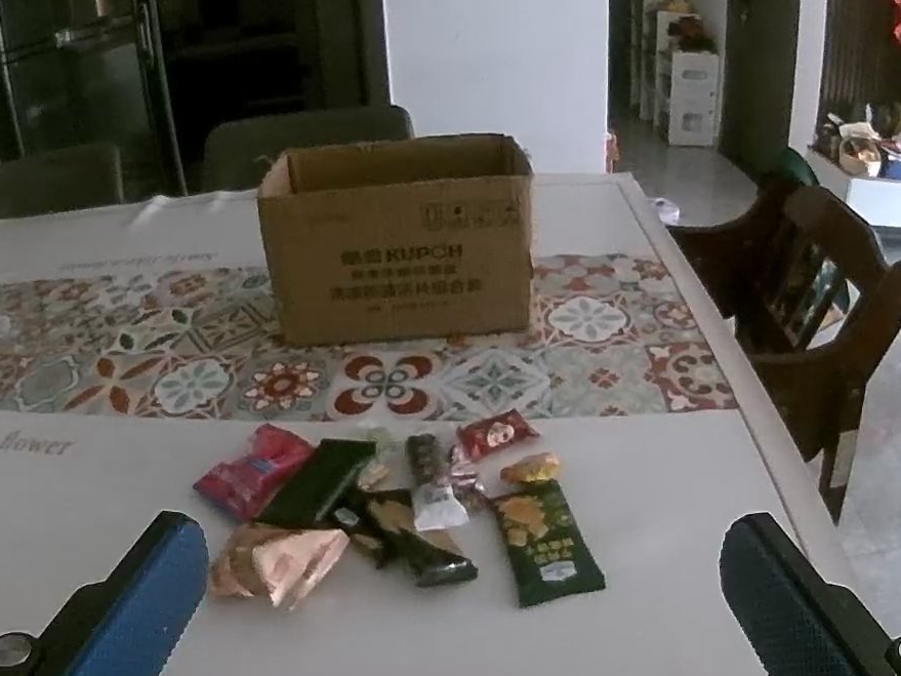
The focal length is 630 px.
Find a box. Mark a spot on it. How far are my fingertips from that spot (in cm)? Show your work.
Where the fingertips would meet: at (470, 503), depth ≈ 12.9 cm
Box: at (390, 240), depth ≈ 51.4 cm
Ahead = object depth - fingertip depth = 51.4 - 12.9 = 38.5 cm
Right of the fingertips ≈ -6.3 cm
Down from the fingertips ≈ -10.9 cm
Distance = √(ahead² + right² + down²) = √(38.5² + (-6.3)² + (-10.9)²) = 40.5 cm
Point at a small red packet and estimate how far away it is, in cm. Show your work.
Position in the image: (492, 435)
Edge pixels: (461, 446), (526, 421)
Apparent size = √((526 - 461)² + (446 - 421)²) = 70 px
Real size ≈ 5.0 cm
Distance from the camera = focal length × real size / apparent size = 630 × 5.0 / 70 = 45.0 cm
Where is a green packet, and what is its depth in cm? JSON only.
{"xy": [548, 555], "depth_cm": 34.8}
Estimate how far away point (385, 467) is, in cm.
42.8
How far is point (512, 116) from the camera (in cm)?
163.9
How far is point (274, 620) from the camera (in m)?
0.326
